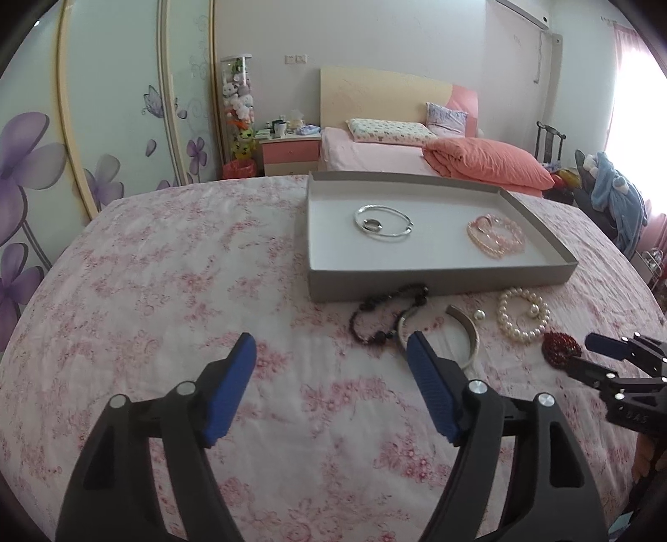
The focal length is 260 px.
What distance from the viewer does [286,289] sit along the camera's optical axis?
0.220m

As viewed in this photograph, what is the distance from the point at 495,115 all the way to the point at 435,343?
289.8cm

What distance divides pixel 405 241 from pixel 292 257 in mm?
123

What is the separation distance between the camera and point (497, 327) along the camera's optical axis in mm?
190

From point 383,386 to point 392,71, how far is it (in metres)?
2.394

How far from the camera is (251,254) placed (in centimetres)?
25.4

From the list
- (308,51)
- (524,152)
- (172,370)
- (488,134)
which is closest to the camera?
(172,370)

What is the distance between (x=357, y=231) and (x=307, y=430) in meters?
0.212

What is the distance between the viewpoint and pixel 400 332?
0.181 meters

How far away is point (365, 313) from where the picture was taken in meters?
0.204

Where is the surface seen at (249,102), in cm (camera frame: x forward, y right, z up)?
(164.9, -65.9, 133.4)

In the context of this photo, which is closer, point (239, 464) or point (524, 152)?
point (239, 464)

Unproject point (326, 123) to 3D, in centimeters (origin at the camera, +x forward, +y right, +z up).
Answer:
(190.4, -5.5, 122.9)

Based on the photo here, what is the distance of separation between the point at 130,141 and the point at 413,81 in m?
2.121

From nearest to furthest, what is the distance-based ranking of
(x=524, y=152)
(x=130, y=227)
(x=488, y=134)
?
(x=130, y=227)
(x=524, y=152)
(x=488, y=134)

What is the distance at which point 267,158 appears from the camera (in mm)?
1812

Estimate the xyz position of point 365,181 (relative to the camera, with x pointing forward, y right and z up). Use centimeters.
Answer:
(35.1, 4.5, 12.7)

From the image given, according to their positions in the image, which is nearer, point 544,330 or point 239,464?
point 239,464

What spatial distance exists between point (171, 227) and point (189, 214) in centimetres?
3.4

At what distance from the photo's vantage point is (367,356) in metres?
0.174

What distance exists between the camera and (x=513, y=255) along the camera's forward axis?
0.268 m

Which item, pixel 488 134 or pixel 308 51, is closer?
pixel 308 51

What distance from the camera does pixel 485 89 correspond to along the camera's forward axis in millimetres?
1739
